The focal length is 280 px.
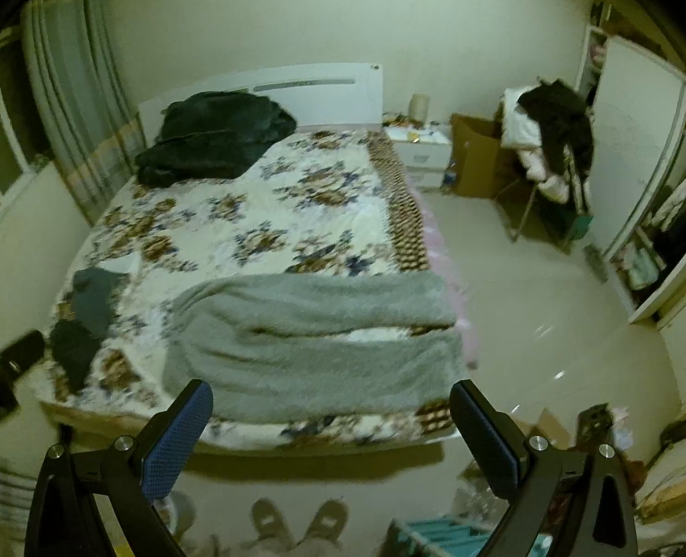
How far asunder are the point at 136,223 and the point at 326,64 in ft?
5.322

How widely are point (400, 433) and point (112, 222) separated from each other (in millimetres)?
1759

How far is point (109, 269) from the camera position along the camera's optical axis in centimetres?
89.9

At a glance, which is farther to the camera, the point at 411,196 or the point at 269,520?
the point at 411,196

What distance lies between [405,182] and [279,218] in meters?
0.658

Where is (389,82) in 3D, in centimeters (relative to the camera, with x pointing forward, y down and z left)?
(175.1, -149.6, -36.9)

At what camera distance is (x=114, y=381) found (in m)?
0.693

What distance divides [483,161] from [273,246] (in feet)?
5.870

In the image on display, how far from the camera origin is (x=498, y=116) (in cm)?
182.6

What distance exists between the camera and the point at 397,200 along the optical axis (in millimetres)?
1249

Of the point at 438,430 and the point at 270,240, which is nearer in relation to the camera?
the point at 438,430

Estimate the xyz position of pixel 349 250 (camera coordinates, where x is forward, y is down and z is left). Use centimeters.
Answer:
(104.8, -10.4, -2.4)

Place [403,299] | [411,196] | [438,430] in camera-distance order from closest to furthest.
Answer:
1. [438,430]
2. [403,299]
3. [411,196]

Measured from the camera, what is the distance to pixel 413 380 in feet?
2.482

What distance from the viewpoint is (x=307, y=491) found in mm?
919

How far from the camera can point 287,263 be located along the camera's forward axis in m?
1.013

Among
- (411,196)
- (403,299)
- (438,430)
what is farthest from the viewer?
(411,196)

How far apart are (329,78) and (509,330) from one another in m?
2.045

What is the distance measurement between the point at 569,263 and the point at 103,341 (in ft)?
9.843

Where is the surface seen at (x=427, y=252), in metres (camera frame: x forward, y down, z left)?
(1.029, -0.099, -0.319)

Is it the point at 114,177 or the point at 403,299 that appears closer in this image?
the point at 403,299

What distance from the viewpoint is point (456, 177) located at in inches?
81.67

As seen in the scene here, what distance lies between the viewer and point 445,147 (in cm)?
184.6
